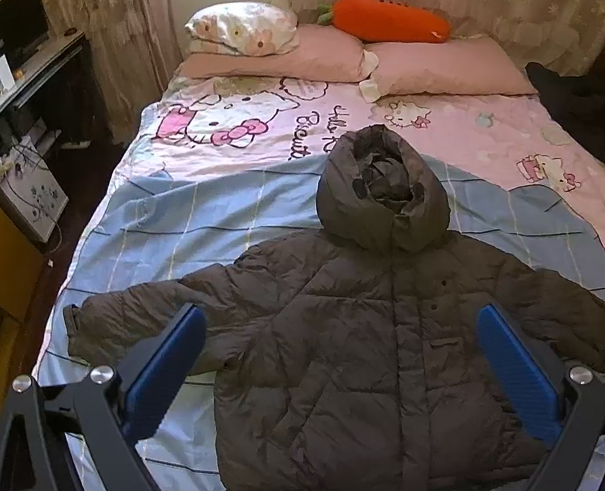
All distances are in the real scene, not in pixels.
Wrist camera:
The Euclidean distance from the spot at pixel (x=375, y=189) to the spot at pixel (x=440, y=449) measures 49.6 cm.
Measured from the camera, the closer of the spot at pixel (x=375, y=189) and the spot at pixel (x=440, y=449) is the spot at pixel (x=440, y=449).
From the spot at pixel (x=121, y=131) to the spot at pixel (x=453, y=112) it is 170.4 cm.
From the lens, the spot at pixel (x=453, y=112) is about 92.4 cm away.
